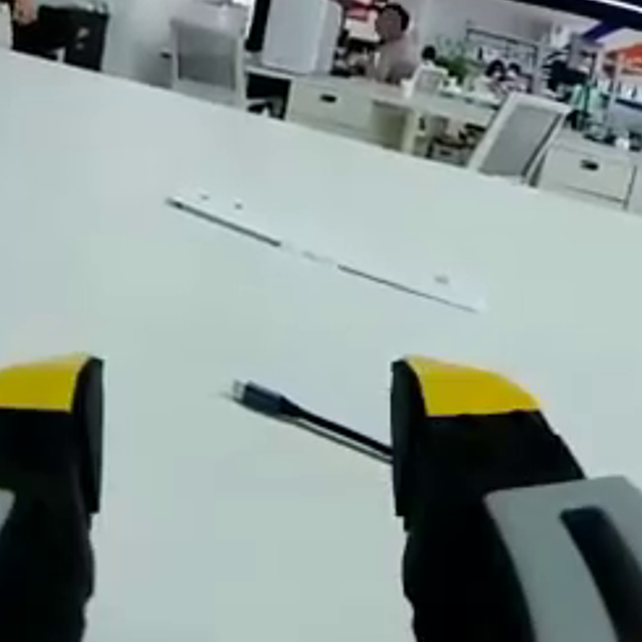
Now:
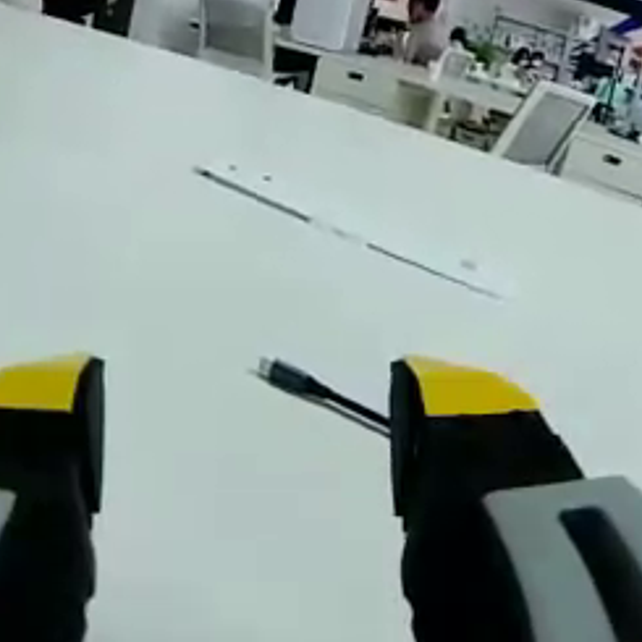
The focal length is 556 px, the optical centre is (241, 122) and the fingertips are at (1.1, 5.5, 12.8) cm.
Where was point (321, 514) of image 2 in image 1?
[300, 531]
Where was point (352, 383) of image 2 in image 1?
[325, 403]
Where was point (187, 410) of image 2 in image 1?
[163, 432]
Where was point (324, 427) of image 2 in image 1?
[301, 446]
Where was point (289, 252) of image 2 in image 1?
[260, 277]
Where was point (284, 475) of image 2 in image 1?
[261, 494]
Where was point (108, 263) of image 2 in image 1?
[82, 292]
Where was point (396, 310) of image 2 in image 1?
[369, 327]
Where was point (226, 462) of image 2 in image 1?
[203, 482]
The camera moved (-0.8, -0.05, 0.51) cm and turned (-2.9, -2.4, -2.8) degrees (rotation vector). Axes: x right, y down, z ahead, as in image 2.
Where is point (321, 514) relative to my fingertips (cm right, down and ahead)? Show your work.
Match in image 1: (300, 531)
Lens distortion: too large to triangulate
Depth by eye ~ 16.7 cm
Right of the camera ~ 2.9 cm
Down from the camera ~ 14.6 cm
Offset = (right, down, depth) - fingertips = (2.9, 14.6, 16.7) - (1.1, 5.5, 12.8) = (1.8, 9.1, 3.9) cm
If I closed now, would that point be between the fingertips? no
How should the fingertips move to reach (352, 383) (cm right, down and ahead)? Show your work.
Match in image 1: (325, 403)
Lens distortion: too large to triangulate
Depth by eye ~ 25.4 cm
Right of the camera ~ 5.6 cm
Down from the camera ~ 13.2 cm
Offset = (right, down, depth) - fingertips = (5.6, 13.2, 25.4) - (1.1, 5.5, 12.8) = (4.5, 7.7, 12.6) cm
If I closed now, would that point be between the fingertips? no
